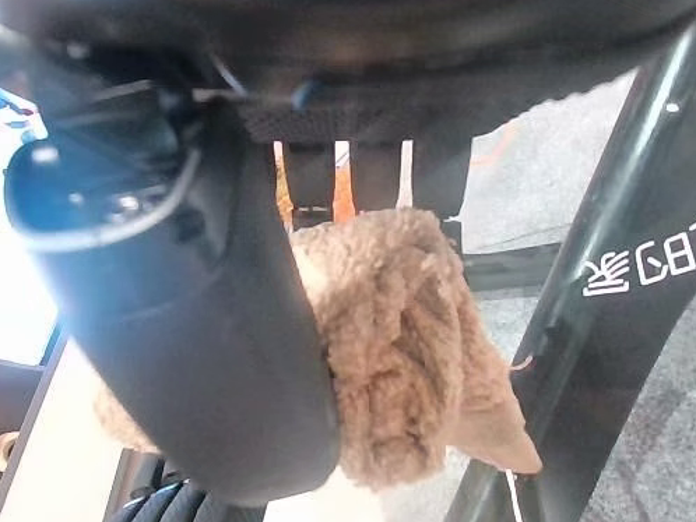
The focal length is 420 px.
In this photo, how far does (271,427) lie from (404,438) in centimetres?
2.7

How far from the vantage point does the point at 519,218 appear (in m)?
0.798

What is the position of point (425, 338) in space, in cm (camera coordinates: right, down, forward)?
(1.5, 1.5, 8.3)

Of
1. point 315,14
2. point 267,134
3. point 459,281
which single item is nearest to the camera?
point 315,14

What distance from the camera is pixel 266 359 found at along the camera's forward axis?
0.062 meters

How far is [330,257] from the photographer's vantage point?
3.63 inches

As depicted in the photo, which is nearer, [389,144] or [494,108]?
[494,108]

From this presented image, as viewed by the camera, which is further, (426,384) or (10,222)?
(426,384)

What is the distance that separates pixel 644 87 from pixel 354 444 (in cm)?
28.0

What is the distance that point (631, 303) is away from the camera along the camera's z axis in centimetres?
22.5

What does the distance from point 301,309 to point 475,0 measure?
1.86 inches

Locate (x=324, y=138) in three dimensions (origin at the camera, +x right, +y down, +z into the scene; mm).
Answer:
(-4, -21, 73)

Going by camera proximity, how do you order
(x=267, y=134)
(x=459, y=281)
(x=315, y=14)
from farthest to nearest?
1. (x=459, y=281)
2. (x=267, y=134)
3. (x=315, y=14)

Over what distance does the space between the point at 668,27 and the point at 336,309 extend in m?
0.064

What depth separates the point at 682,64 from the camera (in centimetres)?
24.1

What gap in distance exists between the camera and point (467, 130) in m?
0.075

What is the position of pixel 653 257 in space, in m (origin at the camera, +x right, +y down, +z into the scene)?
(0.152, -0.002, 0.216)

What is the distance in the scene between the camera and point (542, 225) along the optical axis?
0.745 metres

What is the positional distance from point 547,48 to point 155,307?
2.21 inches

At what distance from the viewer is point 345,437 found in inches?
3.21

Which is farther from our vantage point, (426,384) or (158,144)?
(426,384)

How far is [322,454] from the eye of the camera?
7.8 centimetres

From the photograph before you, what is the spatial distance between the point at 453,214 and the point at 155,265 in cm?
9.7
